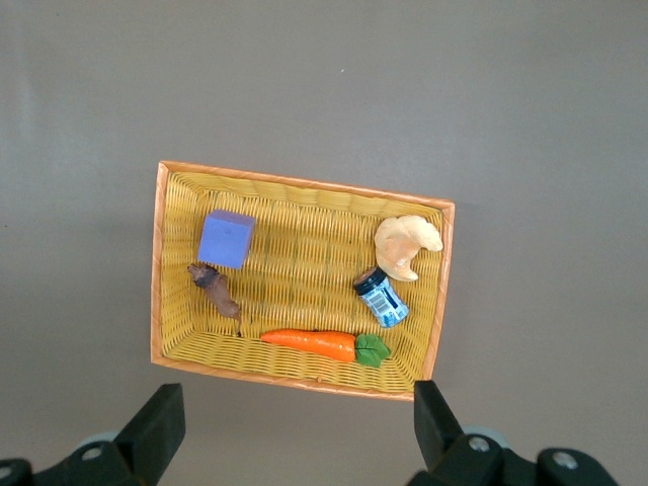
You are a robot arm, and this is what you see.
Of the spot at <588, 369> and the spot at <130, 437>, the one farther from the camera is the spot at <588, 369>.
The spot at <106, 317> lies at roughly 0.606 metres from the camera.
Seen from the camera, the spot at <341, 436> lies at a depth of 0.625 metres.
Seen from the camera, the spot at <230, 314> lies at a depth of 0.554 metres.
Measured from the camera, the spot at <566, 374> is 0.607 metres away.
